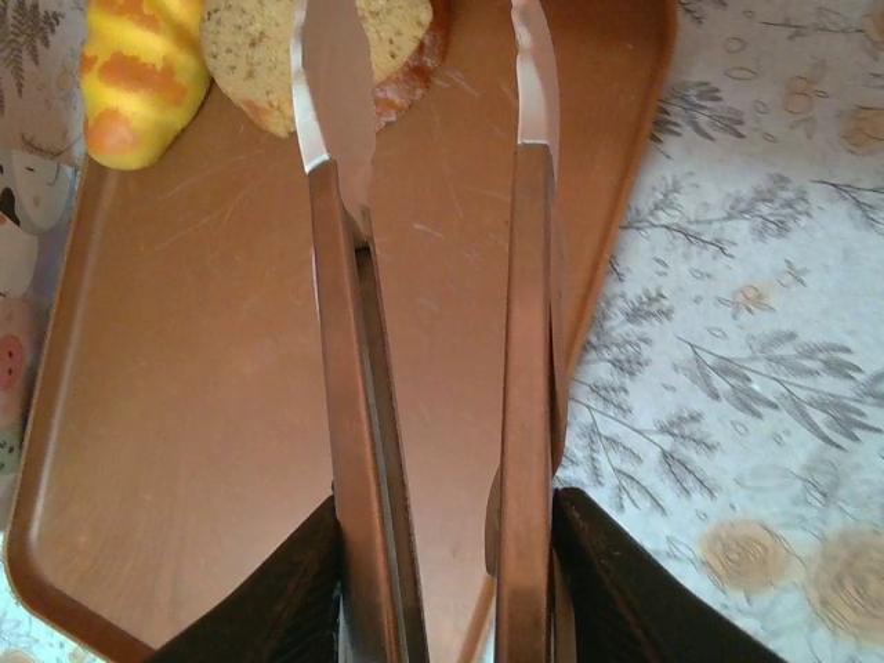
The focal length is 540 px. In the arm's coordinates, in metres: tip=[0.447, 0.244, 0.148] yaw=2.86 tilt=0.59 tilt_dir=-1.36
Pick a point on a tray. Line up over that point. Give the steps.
Tray: pixel (176, 456)
Spot straight below the gripper: (455, 516)
Gap right in the image ≈ -0.190 m
Gap up in the image ≈ -0.020 m (measured in the arm's xy plane; from this camera angle, the point appears above the landing spot)
Image right, in the arm's axes = (cos(yaw), sin(yaw)) = (cos(2.86), sin(2.86)) = (-0.961, 0.278)
Image up, in the arm's axes = (-sin(yaw), cos(yaw)) = (-0.278, -0.961)
Move = gap right × image right + gap up × image up = -0.190 × (-0.961, 0.278) + (-0.020) × (-0.278, -0.961) = (0.188, -0.034) m
Target = tip + move = (0.447, 0.244) + (0.188, -0.034) = (0.635, 0.210) m
Distance to move = √(0.188² + (-0.034)²) = 0.191 m
Lined up before the move (within 0.02 m)? 0.191 ≥ 0.02, so no
